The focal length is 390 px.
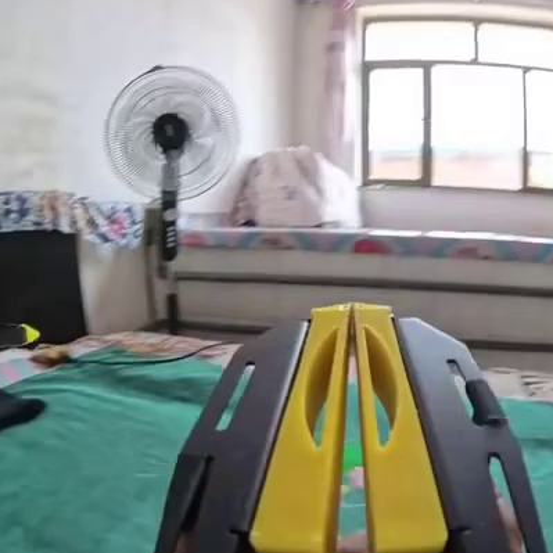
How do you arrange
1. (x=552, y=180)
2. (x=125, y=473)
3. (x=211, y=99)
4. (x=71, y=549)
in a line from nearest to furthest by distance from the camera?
(x=71, y=549), (x=125, y=473), (x=211, y=99), (x=552, y=180)

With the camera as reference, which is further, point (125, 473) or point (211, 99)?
point (211, 99)

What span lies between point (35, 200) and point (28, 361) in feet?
4.657

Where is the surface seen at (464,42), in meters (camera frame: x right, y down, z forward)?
(3.932, -5.405, 7.226)

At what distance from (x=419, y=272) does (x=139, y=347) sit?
2.751 metres

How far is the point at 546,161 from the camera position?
21.256 feet

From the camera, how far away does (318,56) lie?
825.7 cm

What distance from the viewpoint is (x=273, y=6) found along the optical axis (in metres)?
7.515

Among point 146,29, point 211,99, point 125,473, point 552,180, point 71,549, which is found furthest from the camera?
point 552,180

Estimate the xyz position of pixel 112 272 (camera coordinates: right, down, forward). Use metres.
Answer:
(-1.869, -0.076, 4.306)

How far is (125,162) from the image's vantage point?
3.597 meters

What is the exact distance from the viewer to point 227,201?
6.937m

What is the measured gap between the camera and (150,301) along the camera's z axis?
494.4 centimetres

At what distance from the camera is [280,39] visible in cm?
790.5

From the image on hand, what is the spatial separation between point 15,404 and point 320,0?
986.1 cm

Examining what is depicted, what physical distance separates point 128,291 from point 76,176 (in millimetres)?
1438

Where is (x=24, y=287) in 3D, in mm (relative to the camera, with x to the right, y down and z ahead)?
(-2286, 44, 3176)

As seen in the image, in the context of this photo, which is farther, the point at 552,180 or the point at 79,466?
the point at 552,180

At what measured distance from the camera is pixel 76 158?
388.5 cm

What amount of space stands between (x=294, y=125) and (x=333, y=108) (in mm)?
969

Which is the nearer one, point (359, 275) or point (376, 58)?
point (359, 275)

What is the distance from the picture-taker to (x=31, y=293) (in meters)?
3.237

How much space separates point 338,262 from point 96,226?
8.573ft
